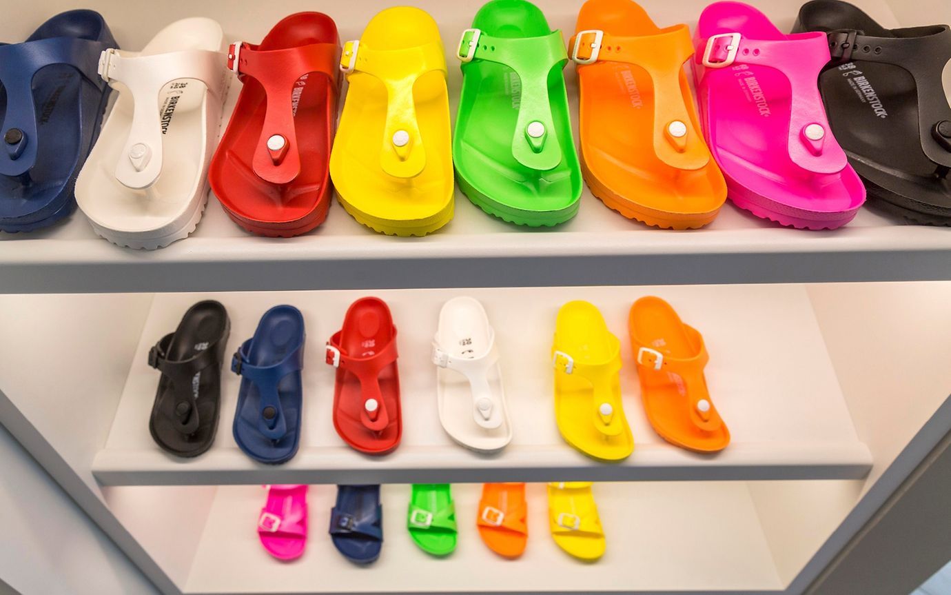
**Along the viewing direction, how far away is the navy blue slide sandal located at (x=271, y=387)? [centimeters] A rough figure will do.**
92 cm

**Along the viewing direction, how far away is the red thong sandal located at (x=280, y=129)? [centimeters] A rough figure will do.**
74 cm

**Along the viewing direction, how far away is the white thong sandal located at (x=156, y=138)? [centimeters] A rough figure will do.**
73 cm

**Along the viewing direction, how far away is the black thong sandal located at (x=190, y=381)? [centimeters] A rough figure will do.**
96 cm

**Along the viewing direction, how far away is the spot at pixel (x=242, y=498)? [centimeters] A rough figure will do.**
121 cm

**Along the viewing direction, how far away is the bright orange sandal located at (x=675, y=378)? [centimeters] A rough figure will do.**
97 cm

